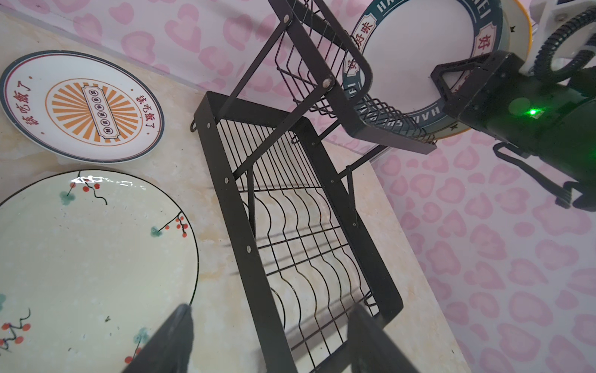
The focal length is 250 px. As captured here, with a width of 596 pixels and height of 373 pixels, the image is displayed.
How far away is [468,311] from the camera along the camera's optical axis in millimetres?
744

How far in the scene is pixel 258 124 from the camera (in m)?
0.523

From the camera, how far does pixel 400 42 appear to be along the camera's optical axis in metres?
0.377

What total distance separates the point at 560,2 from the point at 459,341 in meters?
0.764

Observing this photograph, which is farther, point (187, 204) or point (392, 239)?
point (392, 239)

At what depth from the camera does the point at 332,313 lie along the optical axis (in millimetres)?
438

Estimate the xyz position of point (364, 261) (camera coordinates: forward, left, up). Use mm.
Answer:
(513, -124, -135)

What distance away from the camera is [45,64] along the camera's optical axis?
0.932ft

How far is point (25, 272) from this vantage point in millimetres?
200

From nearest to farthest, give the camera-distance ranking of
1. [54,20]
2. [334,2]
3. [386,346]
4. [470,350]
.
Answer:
[386,346] < [54,20] < [334,2] < [470,350]

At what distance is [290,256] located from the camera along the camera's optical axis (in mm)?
437

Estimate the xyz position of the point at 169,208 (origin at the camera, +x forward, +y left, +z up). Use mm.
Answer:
(311, 169, -27)

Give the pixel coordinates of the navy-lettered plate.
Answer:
[423, 28]

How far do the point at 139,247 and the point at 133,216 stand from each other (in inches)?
1.46

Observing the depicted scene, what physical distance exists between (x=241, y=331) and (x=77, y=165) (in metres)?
0.279

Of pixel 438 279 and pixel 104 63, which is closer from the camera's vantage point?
pixel 104 63

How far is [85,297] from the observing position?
0.225 metres

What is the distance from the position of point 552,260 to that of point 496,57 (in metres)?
0.620
